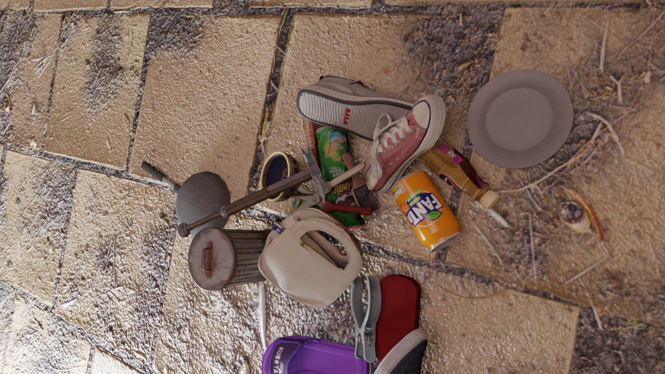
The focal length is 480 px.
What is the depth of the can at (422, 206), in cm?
89.5
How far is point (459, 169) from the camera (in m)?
0.848
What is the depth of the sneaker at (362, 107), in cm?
97.8
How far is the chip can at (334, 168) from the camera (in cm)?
100.3
